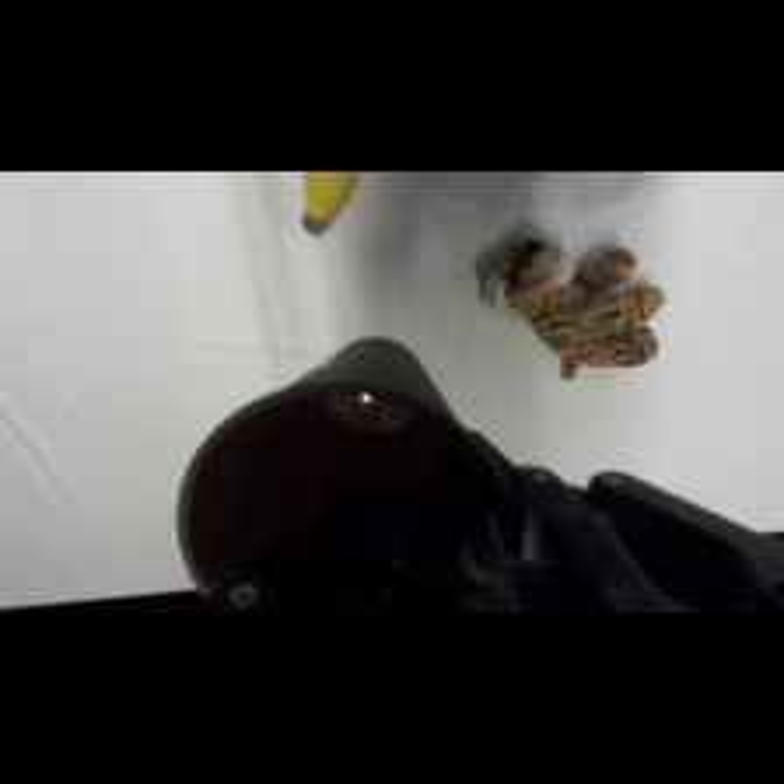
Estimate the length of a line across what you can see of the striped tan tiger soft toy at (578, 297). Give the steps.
Physical size ≈ 13.1 cm
Edges: (518, 240), (645, 361)
Size in pixels = √((645 − 518)² + (361 − 240)²) = 175 px
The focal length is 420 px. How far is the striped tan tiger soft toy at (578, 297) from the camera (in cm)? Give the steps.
Distance from the camera = focal length × physical size / size in pixels = 420 × 13.1 / 175 = 31.4 cm
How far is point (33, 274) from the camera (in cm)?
38.2
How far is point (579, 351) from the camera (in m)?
0.34
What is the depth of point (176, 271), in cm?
37.6
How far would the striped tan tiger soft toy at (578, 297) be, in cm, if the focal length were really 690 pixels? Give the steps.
Distance from the camera = focal length × physical size / size in pixels = 690 × 13.1 / 175 = 51.7 cm
